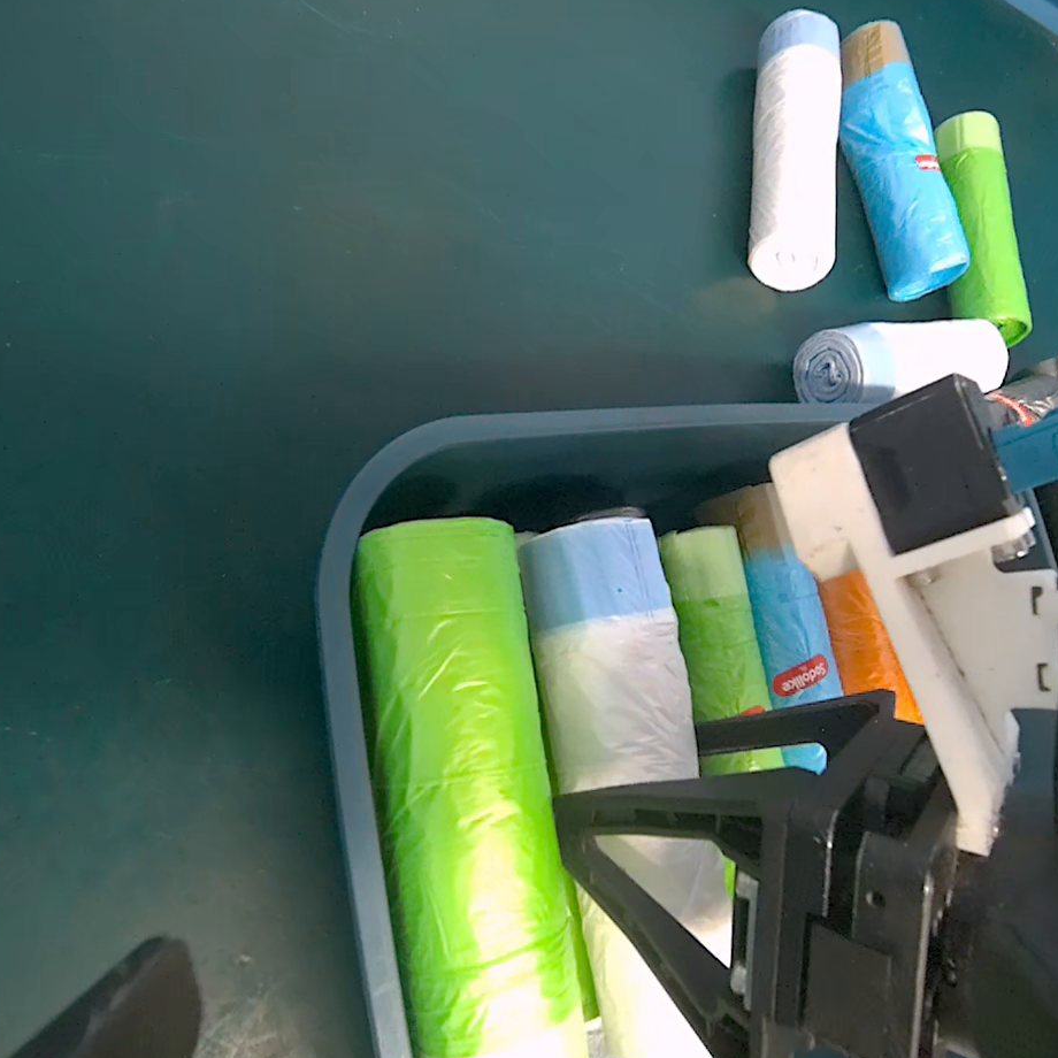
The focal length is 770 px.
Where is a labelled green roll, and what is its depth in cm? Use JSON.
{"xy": [972, 154], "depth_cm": 50.3}
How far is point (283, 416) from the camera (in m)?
0.271
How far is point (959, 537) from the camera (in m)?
0.169
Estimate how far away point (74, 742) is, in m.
0.221
